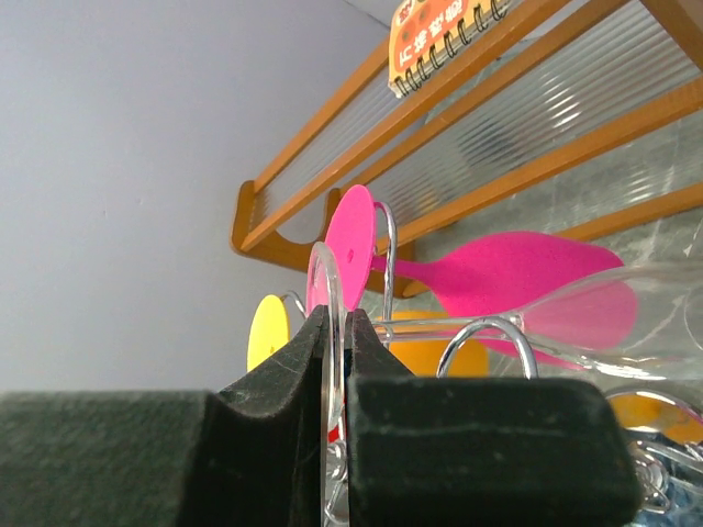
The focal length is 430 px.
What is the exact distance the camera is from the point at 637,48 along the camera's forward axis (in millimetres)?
325

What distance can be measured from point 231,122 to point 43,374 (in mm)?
481

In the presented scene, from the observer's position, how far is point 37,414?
0.03m

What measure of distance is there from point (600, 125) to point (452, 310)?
21.2 centimetres

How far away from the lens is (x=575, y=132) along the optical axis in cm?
35.2

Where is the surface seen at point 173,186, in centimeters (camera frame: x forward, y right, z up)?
(67.0, -29.1, 11.6)

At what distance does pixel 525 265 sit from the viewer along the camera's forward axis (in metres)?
0.24

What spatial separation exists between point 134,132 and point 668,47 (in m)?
0.64

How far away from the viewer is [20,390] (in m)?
0.64

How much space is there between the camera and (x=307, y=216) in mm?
642

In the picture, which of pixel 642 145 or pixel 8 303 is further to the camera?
pixel 8 303

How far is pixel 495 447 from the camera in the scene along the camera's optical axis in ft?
0.10

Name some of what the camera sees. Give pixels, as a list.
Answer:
- clear wine glass (648, 313)

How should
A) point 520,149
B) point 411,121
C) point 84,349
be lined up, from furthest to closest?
point 84,349, point 520,149, point 411,121

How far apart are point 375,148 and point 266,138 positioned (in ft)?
1.41

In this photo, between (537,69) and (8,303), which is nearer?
(537,69)

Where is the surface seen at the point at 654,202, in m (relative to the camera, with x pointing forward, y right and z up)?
(0.413, 0.285, 0.056)

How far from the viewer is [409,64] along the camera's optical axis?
303 mm
